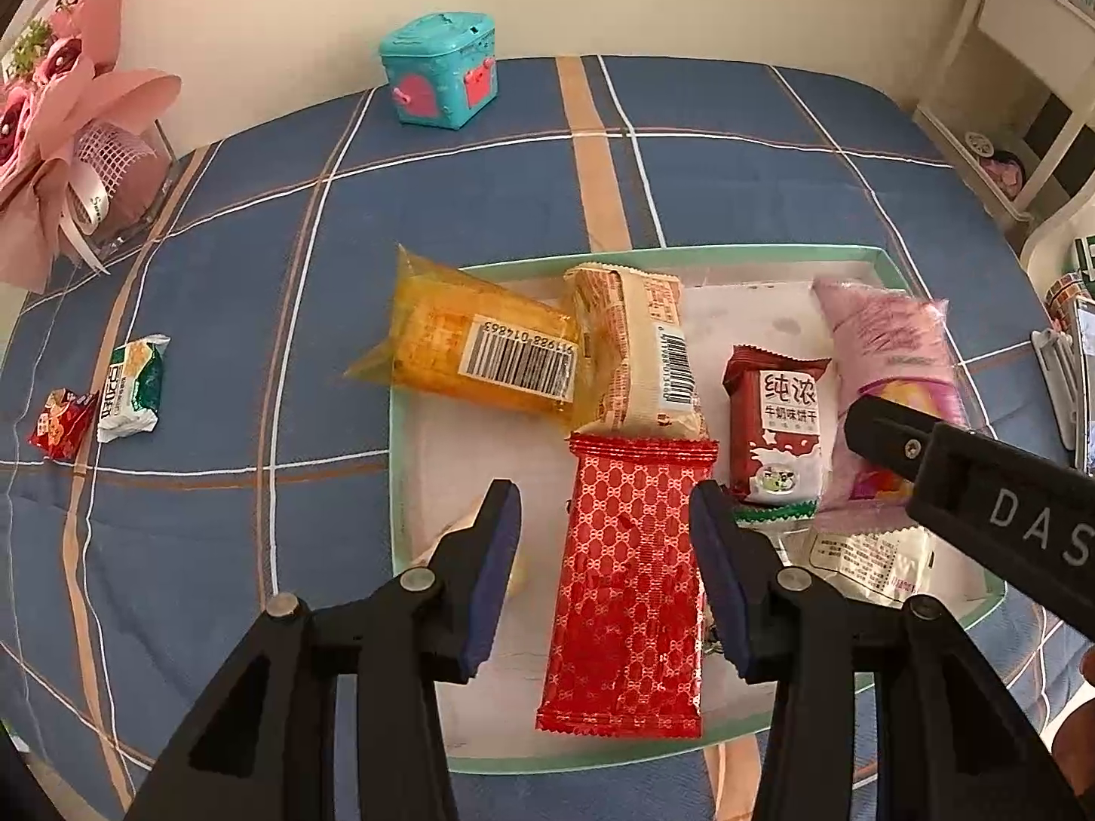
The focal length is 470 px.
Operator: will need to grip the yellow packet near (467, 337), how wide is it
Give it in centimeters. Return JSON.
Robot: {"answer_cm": 4.9}
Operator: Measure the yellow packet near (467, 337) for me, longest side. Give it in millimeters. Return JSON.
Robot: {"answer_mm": 83}
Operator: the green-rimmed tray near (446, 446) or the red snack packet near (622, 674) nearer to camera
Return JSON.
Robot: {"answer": "red snack packet"}
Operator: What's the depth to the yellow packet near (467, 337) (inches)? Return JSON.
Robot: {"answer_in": 7.1}
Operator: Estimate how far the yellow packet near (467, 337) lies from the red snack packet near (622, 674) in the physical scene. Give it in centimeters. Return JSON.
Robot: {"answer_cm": 14.2}
